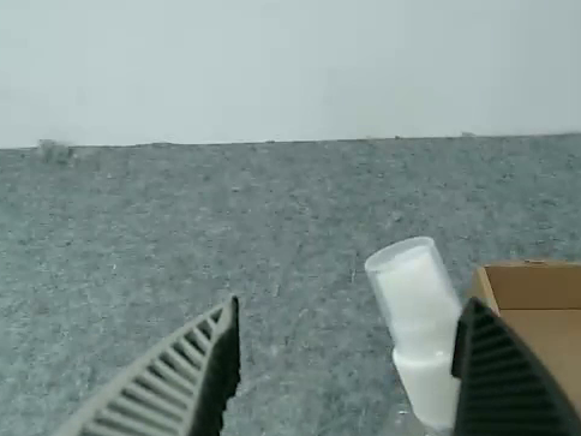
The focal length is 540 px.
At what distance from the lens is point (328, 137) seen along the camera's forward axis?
0.539m

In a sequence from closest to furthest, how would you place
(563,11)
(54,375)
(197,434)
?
(197,434), (54,375), (563,11)

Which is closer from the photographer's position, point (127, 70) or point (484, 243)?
point (484, 243)

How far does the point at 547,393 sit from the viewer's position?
89 millimetres

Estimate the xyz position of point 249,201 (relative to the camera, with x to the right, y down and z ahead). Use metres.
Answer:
(-0.032, -0.013, 0.425)

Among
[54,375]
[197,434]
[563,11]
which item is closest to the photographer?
[197,434]

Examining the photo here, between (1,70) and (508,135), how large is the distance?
0.478 meters

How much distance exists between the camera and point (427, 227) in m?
0.406

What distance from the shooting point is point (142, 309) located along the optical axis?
0.361 metres

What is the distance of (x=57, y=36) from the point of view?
1.558ft

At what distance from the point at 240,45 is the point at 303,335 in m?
0.265

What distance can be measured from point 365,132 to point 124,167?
0.231m

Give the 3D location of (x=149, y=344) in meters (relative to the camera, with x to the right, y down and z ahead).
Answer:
(-0.089, 0.080, 0.343)

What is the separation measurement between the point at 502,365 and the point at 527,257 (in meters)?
0.316

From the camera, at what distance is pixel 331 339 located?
343 mm

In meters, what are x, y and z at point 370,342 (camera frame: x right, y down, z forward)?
(0.050, 0.079, 0.340)

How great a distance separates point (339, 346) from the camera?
339 mm

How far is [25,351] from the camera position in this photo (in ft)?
1.125

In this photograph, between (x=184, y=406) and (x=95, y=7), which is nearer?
(x=184, y=406)

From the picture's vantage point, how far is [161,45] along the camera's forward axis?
1.566 ft

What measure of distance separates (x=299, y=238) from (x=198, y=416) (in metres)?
0.312

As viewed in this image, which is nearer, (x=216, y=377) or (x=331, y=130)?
(x=216, y=377)

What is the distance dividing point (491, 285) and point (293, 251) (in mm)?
136
